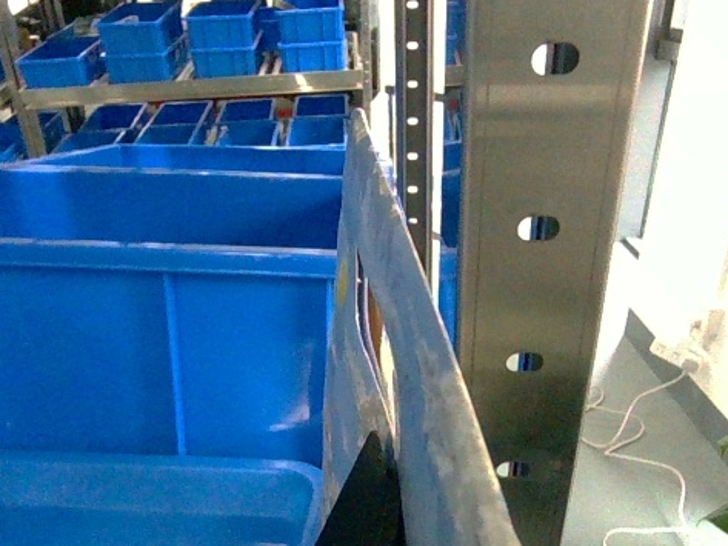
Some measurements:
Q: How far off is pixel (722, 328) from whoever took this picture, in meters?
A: About 1.426 meters.
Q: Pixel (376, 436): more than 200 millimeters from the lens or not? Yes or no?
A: No.
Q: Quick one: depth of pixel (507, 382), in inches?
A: About 9.1 inches.
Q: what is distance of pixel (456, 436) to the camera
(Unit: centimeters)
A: About 6.9 centimeters.
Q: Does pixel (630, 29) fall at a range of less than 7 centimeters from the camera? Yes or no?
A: No.
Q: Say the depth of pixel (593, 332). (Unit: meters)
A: About 0.215 meters.
